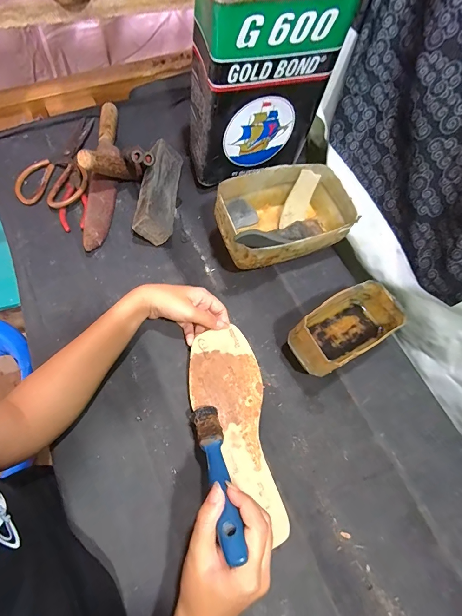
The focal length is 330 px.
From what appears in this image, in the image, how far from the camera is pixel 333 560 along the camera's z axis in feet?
1.220

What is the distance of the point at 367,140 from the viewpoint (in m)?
0.643

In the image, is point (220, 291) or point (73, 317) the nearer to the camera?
point (73, 317)

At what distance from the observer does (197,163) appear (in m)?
0.535

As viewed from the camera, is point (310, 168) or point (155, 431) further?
point (310, 168)

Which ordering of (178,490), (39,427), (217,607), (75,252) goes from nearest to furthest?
1. (217,607)
2. (39,427)
3. (178,490)
4. (75,252)

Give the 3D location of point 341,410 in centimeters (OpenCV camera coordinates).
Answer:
(13.9, 13.6, 44.1)

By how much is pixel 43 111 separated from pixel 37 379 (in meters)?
0.536

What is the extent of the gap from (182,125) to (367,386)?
55.4cm

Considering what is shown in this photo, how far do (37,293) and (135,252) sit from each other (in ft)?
0.494

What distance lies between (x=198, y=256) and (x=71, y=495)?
1.245 ft

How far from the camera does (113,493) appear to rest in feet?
1.103

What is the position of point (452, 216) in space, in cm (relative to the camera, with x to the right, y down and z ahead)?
(30.9, -12.7, 52.6)

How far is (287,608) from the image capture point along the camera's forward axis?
0.323 metres

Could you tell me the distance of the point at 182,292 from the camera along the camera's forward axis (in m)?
0.405

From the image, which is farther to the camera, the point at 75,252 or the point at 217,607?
the point at 75,252

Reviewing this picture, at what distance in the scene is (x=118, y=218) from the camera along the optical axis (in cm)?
50.1

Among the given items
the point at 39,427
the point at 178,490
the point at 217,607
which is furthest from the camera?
the point at 178,490

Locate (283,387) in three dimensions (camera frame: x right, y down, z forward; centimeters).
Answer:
(6.8, 11.3, 46.2)

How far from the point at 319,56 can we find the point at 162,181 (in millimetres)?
247

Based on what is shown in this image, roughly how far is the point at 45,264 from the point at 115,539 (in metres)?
0.367

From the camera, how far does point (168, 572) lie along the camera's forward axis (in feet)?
1.035

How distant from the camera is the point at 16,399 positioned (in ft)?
1.016
